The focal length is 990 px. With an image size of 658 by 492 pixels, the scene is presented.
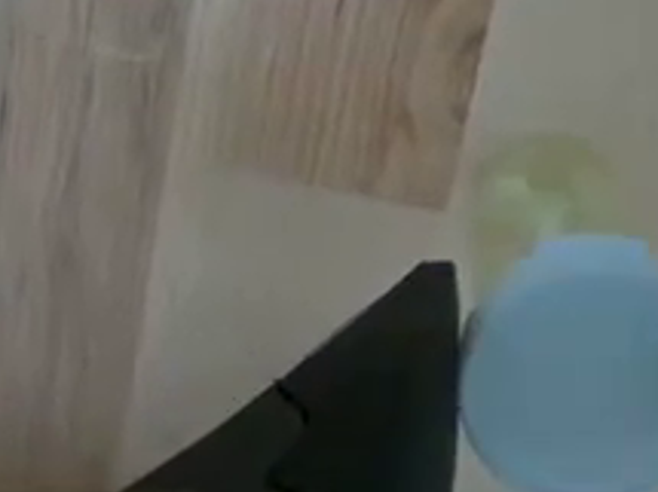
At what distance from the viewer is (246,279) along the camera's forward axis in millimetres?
161

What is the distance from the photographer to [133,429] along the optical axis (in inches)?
6.76

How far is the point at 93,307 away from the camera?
0.543 feet

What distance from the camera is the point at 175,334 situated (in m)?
0.17

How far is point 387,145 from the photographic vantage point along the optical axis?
0.497 feet

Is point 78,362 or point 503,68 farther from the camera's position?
point 78,362

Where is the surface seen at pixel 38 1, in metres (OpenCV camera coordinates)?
(-0.042, -0.036, 0.150)

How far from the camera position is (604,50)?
14.3 cm

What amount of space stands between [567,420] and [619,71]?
0.227 feet

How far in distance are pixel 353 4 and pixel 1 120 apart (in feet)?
0.18

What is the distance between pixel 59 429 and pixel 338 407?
0.11 metres

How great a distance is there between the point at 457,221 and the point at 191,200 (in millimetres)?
41

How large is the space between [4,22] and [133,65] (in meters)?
0.02

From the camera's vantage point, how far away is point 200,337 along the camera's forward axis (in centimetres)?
16.5

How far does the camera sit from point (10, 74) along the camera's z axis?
0.15 meters

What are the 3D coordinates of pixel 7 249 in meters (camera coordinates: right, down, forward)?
(-0.049, 0.000, 0.164)

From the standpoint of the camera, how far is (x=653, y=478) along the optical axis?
0.09 m

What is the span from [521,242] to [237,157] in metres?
0.05

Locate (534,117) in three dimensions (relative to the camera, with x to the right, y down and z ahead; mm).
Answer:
(31, -20, 148)
